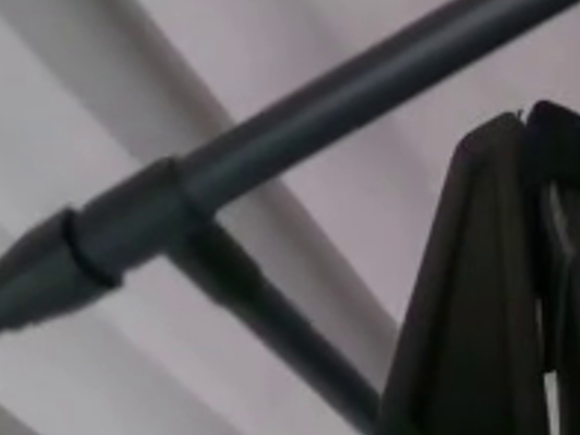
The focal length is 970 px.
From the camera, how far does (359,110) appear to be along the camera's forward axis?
0.318 meters

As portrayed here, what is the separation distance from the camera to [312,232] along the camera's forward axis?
2.856 feet

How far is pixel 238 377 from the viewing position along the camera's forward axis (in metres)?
0.952

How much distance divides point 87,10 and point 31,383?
36.6cm

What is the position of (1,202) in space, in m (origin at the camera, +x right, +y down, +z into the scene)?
(-0.218, -0.012, 0.787)

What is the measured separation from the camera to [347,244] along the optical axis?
885mm

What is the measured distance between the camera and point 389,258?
905 millimetres

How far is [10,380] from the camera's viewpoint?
0.906 metres

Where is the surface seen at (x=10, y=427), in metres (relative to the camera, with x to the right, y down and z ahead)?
(-0.253, 0.196, 0.951)

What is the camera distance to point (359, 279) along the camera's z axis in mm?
914

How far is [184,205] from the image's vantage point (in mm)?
331

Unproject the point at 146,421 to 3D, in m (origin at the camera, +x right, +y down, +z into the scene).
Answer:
(-0.132, 0.198, 0.969)

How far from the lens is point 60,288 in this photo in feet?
1.122
